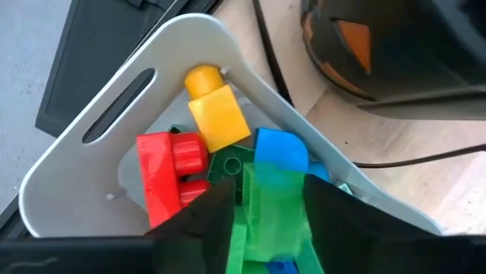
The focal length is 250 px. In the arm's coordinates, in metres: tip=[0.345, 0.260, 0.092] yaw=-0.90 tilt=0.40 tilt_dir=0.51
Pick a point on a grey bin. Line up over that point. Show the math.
Grey bin: at (91, 164)
Where the gripper would land: (258, 174)
Error right in the picture ≈ -0.105 m
Error up in the picture ≈ 0.006 m
Picture right, in the arm's axes = (cos(yaw), sin(yaw)) = (cos(-0.90), sin(-0.90)) = (0.622, -0.783)
Picture up, in the arm's axes = (-sin(yaw), cos(yaw)) = (0.783, 0.622)
Move = error right * picture right + error up * picture up = -0.105 * (0.622, -0.783) + 0.006 * (0.783, 0.622) = (-0.061, 0.086) m
New position = tip + move = (0.345, 0.260) + (-0.061, 0.086) = (0.284, 0.346) m
Distance to move = sqrt((-0.061)^2 + 0.086^2) = 0.105 m
Already lined up (within 0.02 m)? 0.105 >= 0.02, so no
